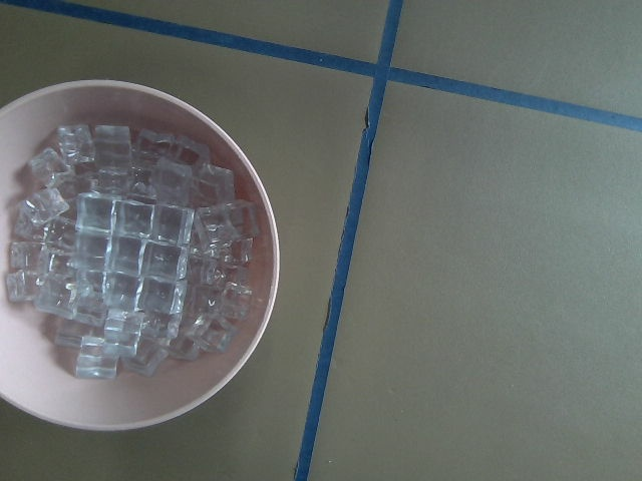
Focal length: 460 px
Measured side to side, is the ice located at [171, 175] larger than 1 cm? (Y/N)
Y
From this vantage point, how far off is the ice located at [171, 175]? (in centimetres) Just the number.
30.8
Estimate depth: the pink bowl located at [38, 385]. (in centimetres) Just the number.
28.8
